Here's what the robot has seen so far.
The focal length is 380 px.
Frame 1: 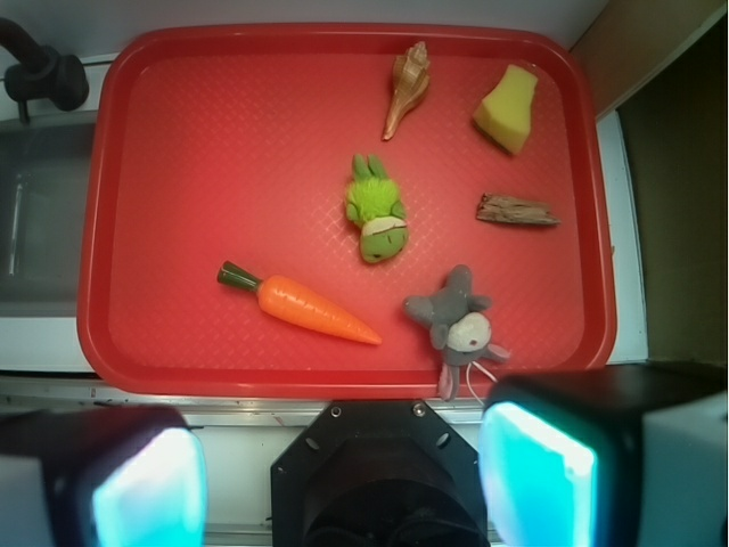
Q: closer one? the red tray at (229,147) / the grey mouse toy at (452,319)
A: the grey mouse toy
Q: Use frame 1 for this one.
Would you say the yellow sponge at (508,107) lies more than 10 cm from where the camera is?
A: yes
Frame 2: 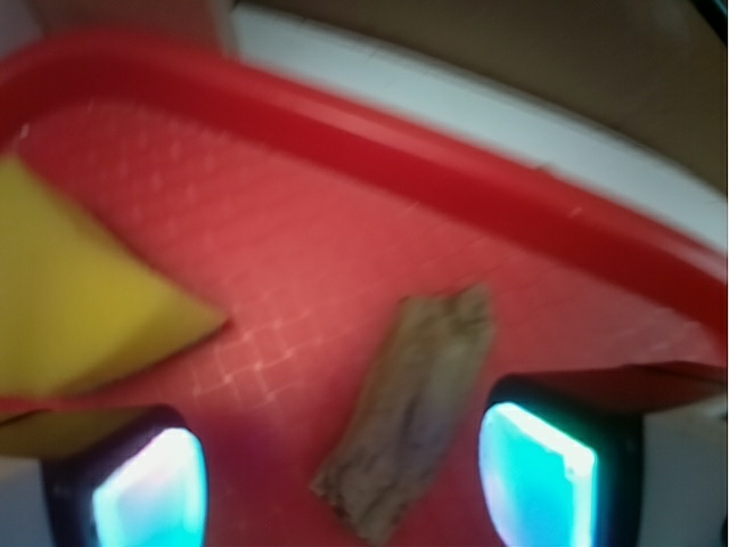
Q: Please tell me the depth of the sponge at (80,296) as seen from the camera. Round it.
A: around 7 cm
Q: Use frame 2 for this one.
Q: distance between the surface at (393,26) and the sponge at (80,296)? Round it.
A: around 13 cm
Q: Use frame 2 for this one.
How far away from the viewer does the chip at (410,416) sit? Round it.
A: around 8 cm
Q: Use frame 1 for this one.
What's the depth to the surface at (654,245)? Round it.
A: around 29 cm
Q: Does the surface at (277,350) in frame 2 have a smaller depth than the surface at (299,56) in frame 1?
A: yes
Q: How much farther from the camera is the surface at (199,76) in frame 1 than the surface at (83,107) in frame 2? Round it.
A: 20 cm
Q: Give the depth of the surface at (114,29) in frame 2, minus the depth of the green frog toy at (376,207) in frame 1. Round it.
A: -16 cm
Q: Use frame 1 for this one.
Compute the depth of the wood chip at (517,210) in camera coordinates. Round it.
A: around 29 cm
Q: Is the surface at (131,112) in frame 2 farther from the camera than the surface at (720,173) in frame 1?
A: no
